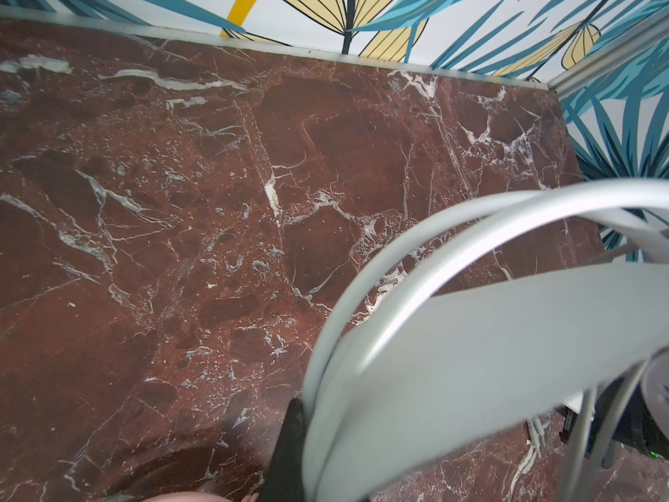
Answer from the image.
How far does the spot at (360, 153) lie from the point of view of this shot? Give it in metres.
Around 0.354 metres

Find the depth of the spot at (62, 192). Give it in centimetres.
Around 20.8 centimetres

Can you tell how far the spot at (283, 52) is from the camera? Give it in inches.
Around 13.0 inches

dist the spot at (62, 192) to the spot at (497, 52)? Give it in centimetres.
Around 62.7 centimetres

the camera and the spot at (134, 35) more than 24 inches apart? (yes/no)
No

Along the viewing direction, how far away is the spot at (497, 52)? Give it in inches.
Around 19.5 inches

